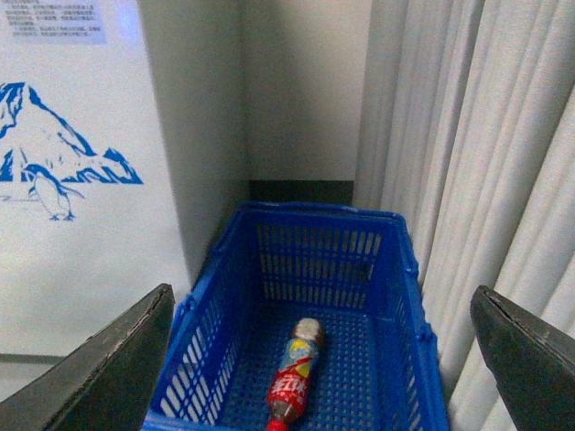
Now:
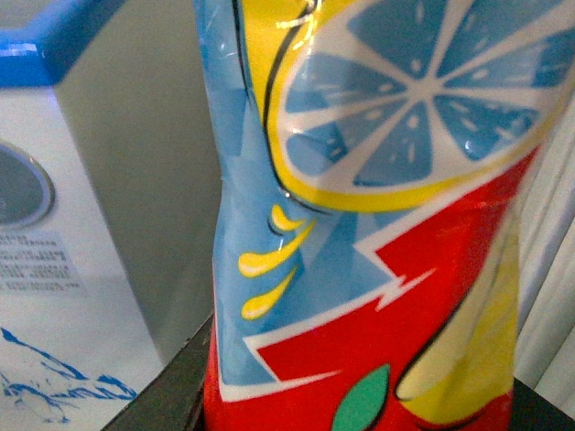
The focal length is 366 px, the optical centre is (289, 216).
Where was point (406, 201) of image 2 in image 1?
out of view
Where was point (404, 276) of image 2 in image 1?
out of view
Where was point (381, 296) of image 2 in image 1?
out of view
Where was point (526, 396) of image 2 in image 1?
on the gripper
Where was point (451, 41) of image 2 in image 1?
out of view
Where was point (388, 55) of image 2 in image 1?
out of view
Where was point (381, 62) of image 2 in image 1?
out of view
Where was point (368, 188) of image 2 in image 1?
out of view
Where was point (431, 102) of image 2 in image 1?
out of view
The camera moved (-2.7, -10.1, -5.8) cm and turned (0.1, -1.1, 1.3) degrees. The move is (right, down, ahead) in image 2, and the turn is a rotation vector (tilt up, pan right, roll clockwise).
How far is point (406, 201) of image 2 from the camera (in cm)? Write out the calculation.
In image 1: out of view, so can't triangulate
Depth ≈ 6.0 cm
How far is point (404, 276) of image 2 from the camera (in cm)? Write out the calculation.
In image 1: out of view, so can't triangulate
Depth ≈ 6.2 cm
